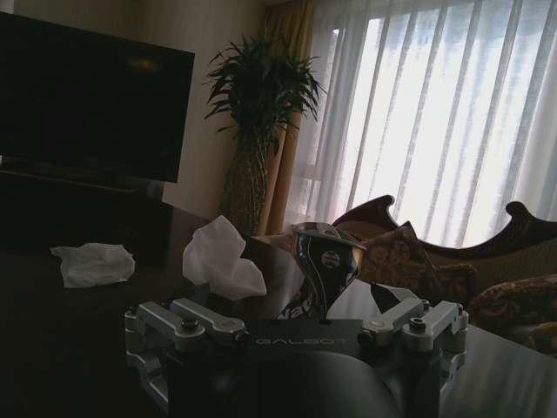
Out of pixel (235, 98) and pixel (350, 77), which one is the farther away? pixel (350, 77)
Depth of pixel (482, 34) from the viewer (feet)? approximately 6.5 feet
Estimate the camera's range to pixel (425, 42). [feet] approximately 7.2 feet
